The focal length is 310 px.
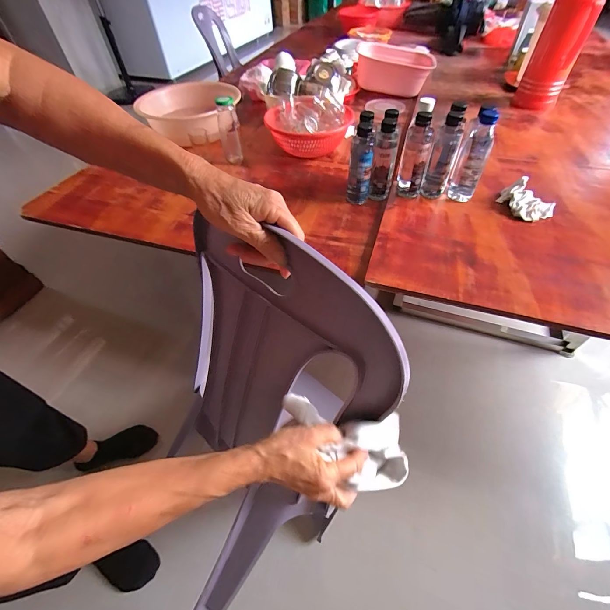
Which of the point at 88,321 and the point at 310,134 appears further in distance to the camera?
the point at 88,321

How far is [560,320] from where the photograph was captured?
52.1 cm

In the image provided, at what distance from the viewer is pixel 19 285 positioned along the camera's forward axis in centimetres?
130.0

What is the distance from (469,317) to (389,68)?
101.5cm

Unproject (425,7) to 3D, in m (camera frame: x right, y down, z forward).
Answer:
(0.761, -1.873, 1.975)

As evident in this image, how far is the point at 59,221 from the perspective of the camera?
31.35 inches

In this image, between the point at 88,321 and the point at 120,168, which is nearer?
the point at 120,168

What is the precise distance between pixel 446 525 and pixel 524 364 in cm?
57.7

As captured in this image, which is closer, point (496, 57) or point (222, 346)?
point (222, 346)

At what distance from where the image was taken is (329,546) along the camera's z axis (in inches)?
31.83

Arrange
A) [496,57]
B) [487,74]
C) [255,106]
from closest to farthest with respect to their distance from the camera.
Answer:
[255,106] < [487,74] < [496,57]

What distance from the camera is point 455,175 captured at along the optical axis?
0.769 metres

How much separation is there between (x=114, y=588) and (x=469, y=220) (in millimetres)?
1161

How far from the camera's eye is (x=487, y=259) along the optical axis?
0.621m

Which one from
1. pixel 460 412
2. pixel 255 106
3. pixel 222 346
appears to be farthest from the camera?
pixel 255 106

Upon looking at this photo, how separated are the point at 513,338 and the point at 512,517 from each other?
1.828 ft

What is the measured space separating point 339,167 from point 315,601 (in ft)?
3.691

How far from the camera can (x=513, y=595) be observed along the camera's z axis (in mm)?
687

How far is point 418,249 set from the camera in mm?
645

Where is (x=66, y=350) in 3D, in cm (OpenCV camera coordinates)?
(-115.4, 22.1, 152.1)

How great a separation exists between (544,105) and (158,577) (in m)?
1.830

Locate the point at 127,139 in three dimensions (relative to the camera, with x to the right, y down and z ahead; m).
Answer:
(-0.158, -0.147, 0.279)

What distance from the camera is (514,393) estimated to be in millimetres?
985
